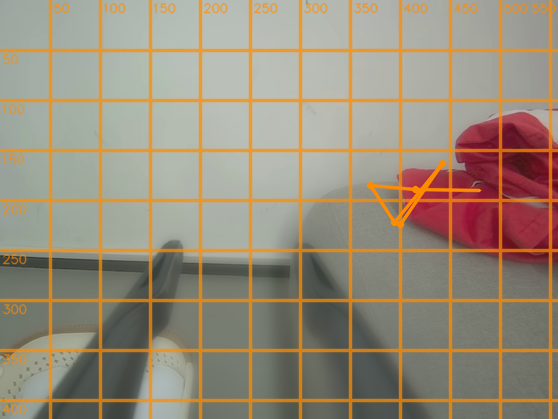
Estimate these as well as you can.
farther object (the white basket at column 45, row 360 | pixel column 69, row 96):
Pixel column 69, row 96
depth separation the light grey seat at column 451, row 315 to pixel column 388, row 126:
340 millimetres
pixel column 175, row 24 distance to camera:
476 millimetres
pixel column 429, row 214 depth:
341 millimetres
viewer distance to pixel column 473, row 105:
577 millimetres
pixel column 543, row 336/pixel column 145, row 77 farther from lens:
Pixel column 145, row 77
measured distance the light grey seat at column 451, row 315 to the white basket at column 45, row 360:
579 millimetres
